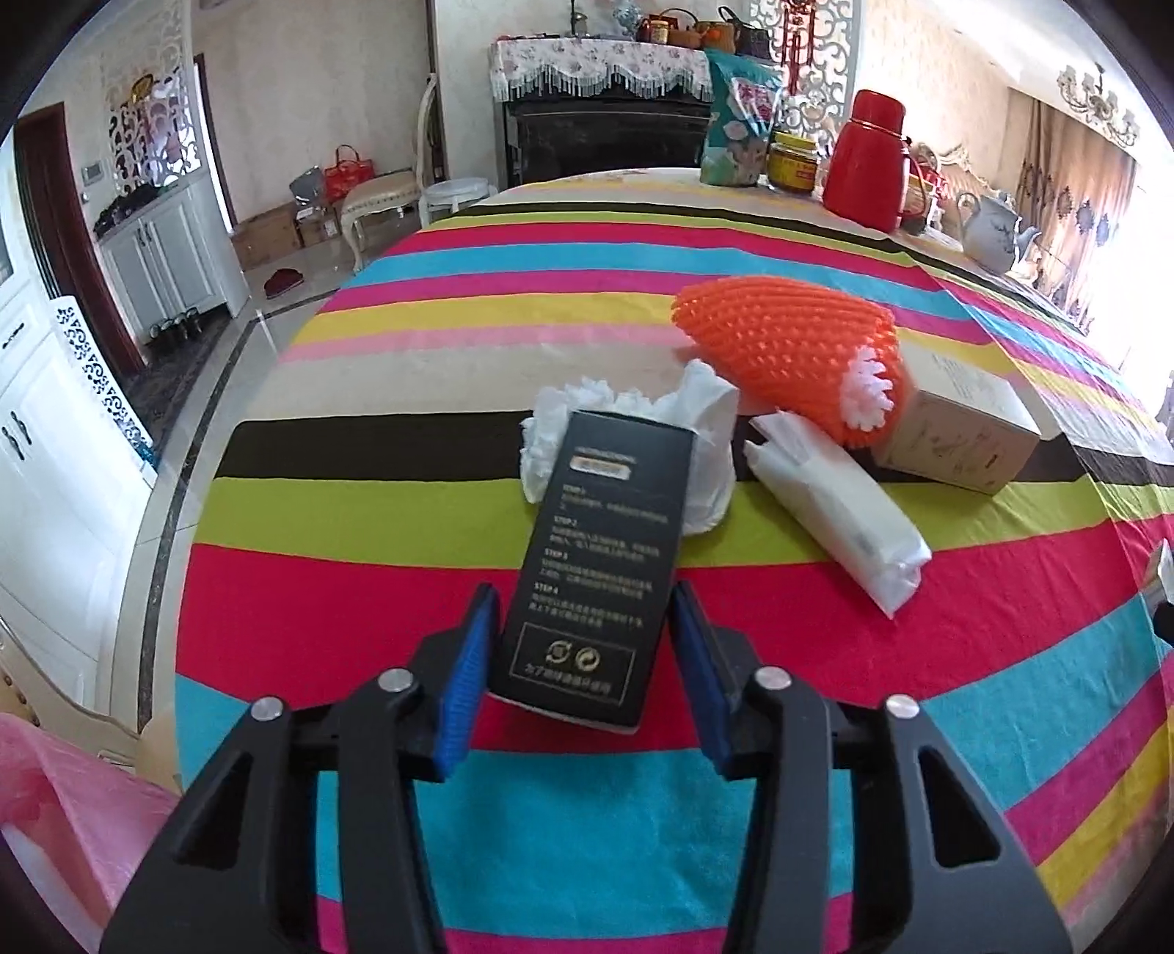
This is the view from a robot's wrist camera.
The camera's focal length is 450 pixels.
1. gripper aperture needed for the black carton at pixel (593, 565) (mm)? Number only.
39
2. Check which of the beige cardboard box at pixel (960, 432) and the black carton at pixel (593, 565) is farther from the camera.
beige cardboard box
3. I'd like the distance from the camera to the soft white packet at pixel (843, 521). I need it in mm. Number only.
153
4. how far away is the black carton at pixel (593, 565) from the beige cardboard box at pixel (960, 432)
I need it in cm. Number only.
19.9
